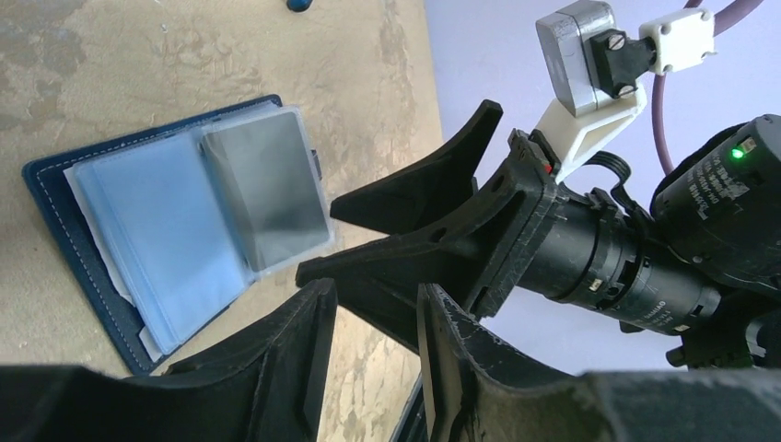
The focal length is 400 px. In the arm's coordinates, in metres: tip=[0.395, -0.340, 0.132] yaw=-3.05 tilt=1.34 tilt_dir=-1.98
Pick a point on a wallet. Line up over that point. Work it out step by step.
Wallet: pixel (182, 204)
Spot straight below the gripper: (180, 289)
Offset right in the image ≈ -0.005 m
Offset up in the image ≈ 0.042 m
Image right, in the arm's axes = (cos(yaw), sin(yaw)) = (cos(-3.05), sin(-3.05)) = (-0.996, -0.091)
Image up, in the arm's axes = (-sin(yaw), cos(yaw)) = (0.091, -0.996)
Move = offset right × image right + offset up × image up = -0.005 × (-0.996, -0.091) + 0.042 × (0.091, -0.996) = (0.009, -0.041) m
New position = tip + move = (0.395, -0.340) + (0.009, -0.041) = (0.404, -0.381) m
Length of the move = √(0.009² + (-0.041)²) = 0.042 m
Lined up to begin with (within 0.02 m)? 0.042 ≥ 0.02, so no
